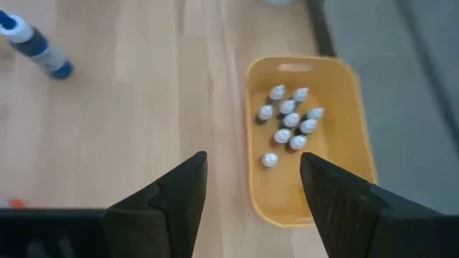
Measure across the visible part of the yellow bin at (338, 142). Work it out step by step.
Actual span ≈ 15.2 cm
Edge pixels: (248, 143), (368, 137)
Apparent span = √((368 − 248)² + (143 − 137)²) = 120 px
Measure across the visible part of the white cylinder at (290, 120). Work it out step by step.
Actual span ≈ 2.3 cm
Edge pixels: (283, 124), (299, 116)
Apparent span = √((299 − 283)² + (124 − 116)²) = 18 px
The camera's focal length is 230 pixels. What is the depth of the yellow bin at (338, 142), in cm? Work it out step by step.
Depth = focal length × actual span / apparent span = 230 × 15.2 / 120 = 29.1 cm
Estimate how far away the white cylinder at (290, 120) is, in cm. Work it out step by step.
Depth = focal length × actual span / apparent span = 230 × 2.3 / 18 = 29.4 cm
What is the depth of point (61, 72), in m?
0.331
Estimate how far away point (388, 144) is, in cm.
126.6
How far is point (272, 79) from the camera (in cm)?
32.7
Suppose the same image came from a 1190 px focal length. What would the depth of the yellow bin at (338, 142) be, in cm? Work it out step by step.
Depth = focal length × actual span / apparent span = 1190 × 15.2 / 120 = 150.7 cm
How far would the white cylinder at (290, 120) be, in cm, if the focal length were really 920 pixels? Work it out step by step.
Depth = focal length × actual span / apparent span = 920 × 2.3 / 18 = 117.6 cm
